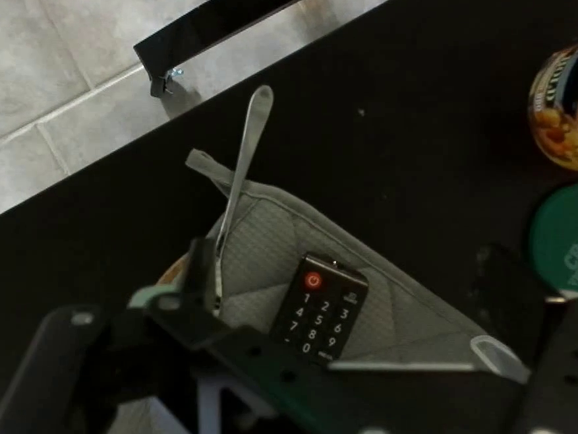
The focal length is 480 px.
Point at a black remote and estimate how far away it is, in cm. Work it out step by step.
Pixel: (328, 289)
Endpoints: (286, 294), (352, 324)
Size in pixels = sqrt((352 - 286)^2 + (324 - 294)^2) = 72 px
Real size: about 4.1 cm
Depth = focal length * real size / size in pixels = 480 * 4.1 / 72 = 27.3 cm
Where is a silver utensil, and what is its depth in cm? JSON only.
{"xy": [261, 102], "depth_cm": 29.6}
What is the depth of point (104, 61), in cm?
99.1
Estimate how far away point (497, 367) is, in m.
0.28
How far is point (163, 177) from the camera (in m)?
0.30
